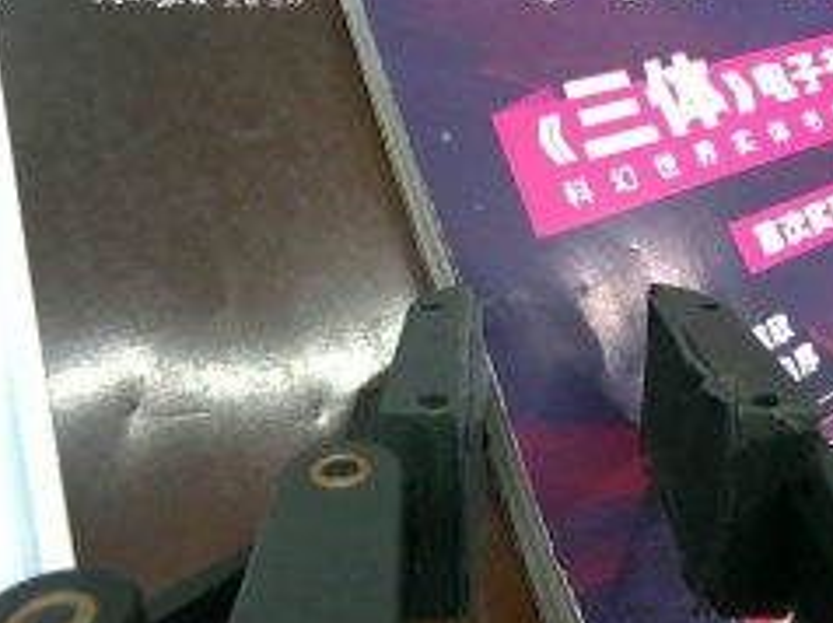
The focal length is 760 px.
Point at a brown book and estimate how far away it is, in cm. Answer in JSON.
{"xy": [197, 243], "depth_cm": 10.8}
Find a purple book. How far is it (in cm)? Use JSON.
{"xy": [813, 225], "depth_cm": 14.3}
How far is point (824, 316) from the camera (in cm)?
13.5
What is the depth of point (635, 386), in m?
0.12
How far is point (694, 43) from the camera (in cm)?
15.2
